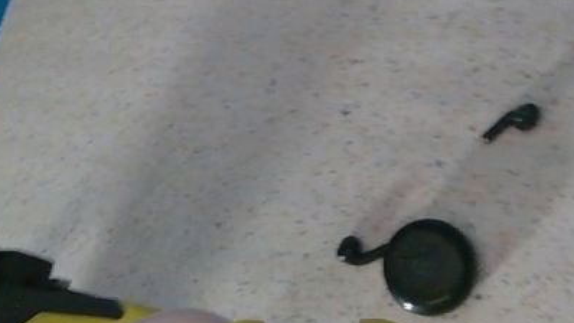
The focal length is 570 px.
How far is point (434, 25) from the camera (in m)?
0.344
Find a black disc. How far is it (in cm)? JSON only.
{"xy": [430, 264], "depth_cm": 28.3}
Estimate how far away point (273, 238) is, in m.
0.358
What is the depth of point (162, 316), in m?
0.149
